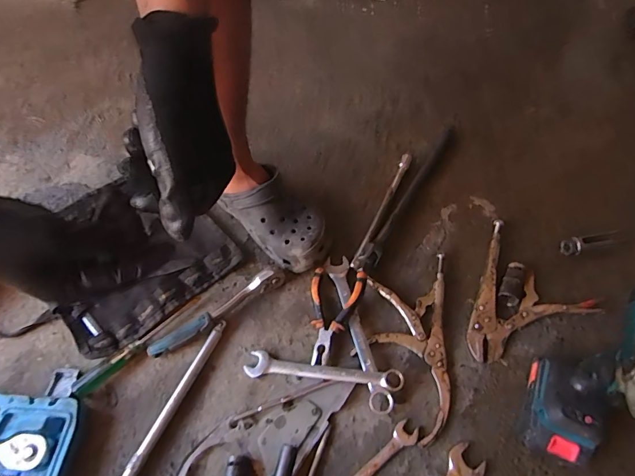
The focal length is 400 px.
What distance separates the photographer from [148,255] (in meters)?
0.344

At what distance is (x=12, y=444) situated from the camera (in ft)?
1.536

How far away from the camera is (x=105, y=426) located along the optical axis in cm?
50.3

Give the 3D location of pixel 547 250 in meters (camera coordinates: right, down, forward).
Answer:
(0.373, 0.021, 0.616)

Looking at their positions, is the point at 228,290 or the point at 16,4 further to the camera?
the point at 16,4

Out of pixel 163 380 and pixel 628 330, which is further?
pixel 163 380

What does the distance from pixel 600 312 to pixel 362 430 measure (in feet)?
1.206

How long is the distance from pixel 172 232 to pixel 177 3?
15.6 centimetres

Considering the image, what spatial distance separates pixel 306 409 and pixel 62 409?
0.287 m

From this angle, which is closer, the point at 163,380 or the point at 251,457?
the point at 251,457

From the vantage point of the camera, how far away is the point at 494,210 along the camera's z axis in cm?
64.2

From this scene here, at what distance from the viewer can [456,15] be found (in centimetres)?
104.7

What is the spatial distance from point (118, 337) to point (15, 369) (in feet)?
0.428

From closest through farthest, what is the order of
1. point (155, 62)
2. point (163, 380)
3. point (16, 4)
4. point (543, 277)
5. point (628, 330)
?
1. point (155, 62)
2. point (628, 330)
3. point (163, 380)
4. point (543, 277)
5. point (16, 4)

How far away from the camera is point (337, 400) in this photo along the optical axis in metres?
0.505

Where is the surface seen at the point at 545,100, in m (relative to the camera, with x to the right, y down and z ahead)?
(0.518, -0.313, 0.864)

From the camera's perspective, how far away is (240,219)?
0.627 meters

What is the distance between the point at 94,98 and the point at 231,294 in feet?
1.904

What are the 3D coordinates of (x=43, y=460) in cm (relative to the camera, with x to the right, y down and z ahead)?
(-30.3, 24.8, 46.5)

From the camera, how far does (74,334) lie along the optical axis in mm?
556

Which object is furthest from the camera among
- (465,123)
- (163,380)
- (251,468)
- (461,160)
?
(465,123)

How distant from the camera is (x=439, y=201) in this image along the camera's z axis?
662 mm

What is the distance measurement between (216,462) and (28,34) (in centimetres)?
105.5
